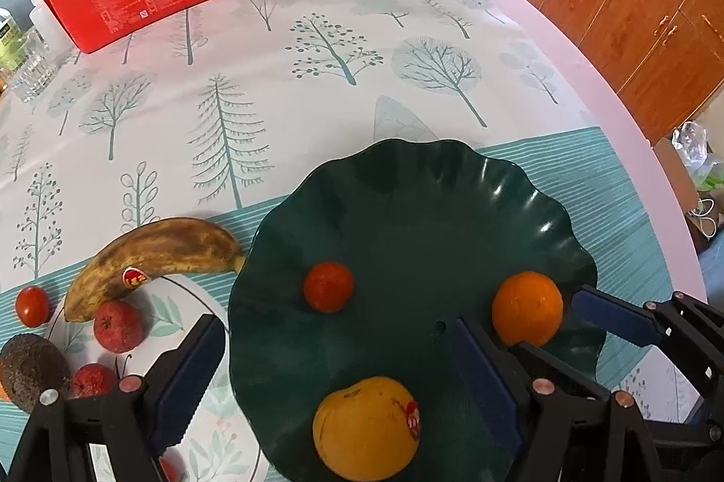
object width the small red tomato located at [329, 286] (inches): 1
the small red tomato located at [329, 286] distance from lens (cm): 17
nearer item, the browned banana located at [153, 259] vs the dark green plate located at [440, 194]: browned banana
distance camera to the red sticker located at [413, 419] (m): 0.13
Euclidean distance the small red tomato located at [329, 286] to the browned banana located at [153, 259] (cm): 11
